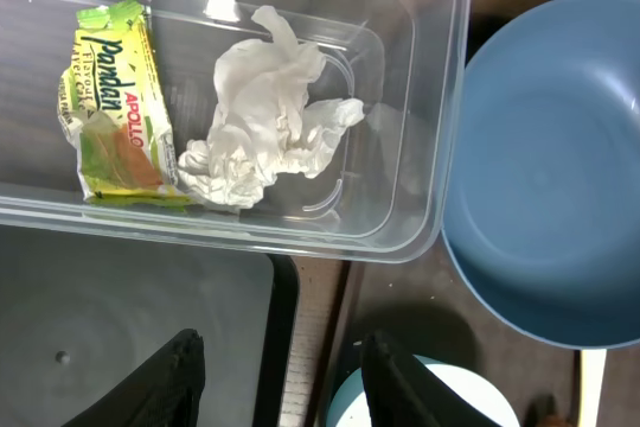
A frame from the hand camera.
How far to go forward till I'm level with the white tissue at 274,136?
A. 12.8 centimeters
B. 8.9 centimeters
A
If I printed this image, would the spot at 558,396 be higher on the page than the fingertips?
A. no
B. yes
A
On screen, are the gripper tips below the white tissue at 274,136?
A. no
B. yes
B
